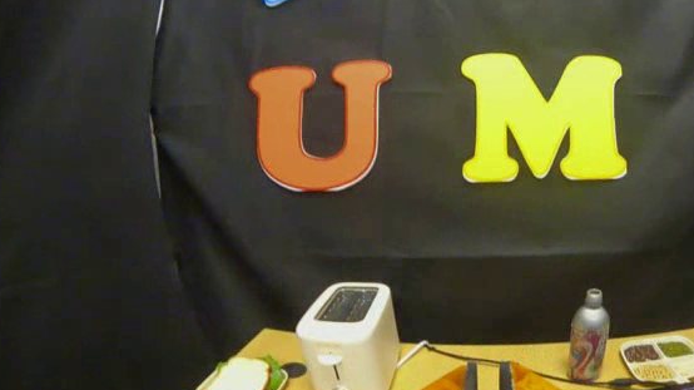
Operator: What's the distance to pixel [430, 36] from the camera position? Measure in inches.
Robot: 29.3 in.
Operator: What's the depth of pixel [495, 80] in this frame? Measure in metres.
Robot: 0.713 m.
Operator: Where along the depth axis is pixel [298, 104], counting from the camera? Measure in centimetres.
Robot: 85.1 cm.
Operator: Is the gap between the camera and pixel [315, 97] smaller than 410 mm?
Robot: Nope.
